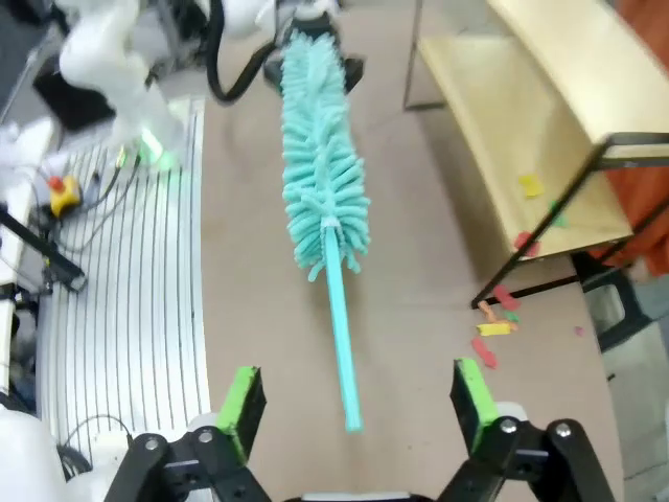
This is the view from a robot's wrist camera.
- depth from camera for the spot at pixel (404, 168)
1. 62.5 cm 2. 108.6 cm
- 1
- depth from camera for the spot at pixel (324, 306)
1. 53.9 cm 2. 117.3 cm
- 1
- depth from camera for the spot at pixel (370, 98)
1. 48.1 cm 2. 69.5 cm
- 2
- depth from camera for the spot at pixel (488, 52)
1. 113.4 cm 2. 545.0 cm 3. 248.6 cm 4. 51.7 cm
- 4
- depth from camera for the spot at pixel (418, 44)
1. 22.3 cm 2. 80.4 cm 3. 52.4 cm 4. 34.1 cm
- 3
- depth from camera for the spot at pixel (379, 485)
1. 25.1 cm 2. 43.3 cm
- 2
